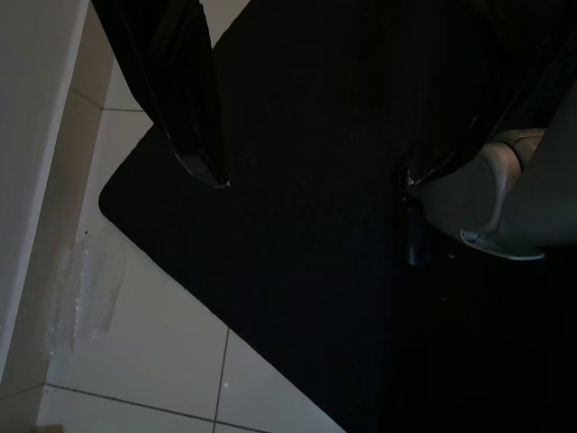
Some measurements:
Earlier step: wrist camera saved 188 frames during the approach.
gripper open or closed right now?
Open, jaws wide apart
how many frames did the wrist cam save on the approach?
188 frames
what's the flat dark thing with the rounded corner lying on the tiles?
It's a black mat on the floor.
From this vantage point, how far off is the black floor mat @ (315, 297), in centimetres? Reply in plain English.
Maybe 60.8 centimetres.
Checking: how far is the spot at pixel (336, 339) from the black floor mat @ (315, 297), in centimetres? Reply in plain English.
Close to 7.7 centimetres.
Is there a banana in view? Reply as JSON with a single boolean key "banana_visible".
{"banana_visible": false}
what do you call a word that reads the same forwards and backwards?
A palindrome
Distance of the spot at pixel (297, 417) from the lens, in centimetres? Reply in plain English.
Around 60.1 centimetres.
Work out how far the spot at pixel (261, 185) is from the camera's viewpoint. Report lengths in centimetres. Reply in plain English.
Roughly 64.3 centimetres from the viewpoint.
